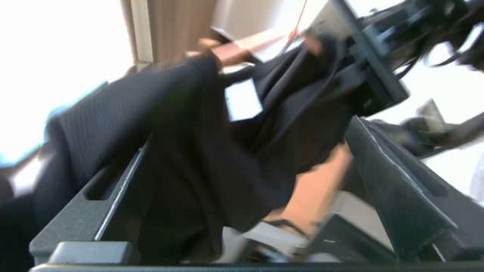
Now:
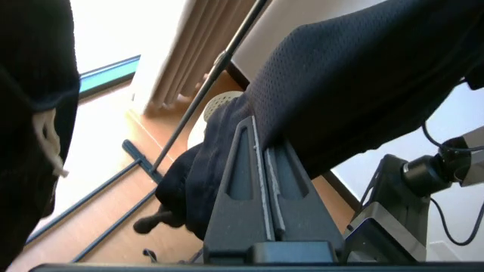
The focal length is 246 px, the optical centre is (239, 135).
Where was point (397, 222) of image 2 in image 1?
[371, 210]
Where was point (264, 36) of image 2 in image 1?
out of view
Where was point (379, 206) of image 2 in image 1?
[347, 196]
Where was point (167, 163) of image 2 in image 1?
hidden
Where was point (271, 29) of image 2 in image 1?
out of view
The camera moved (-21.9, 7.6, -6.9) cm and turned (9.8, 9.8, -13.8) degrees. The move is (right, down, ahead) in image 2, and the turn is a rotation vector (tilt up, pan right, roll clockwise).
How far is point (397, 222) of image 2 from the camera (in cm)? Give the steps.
In image 1: (371, 210)
Lens distortion: small
Without the rotation = (371, 210) rotated by (-9.8, -9.8, 13.8) degrees = (303, 277)
Disparity in x = 303 - 397 = -94 px
Pixels from centre = 303 - 239 = 64 px
Depth = (focal length × move right - pixels from centre × move ahead) / disparity = (246 × (-21.9) - 64 × (-6.9)) / (-94) = (-5387.4 - (-441.6)) / (-94) = -4945.8 / (-94) = 52.6 cm
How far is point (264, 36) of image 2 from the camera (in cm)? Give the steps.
In image 1: out of view, so can't triangulate
Estimated depth ≈ 151.9 cm
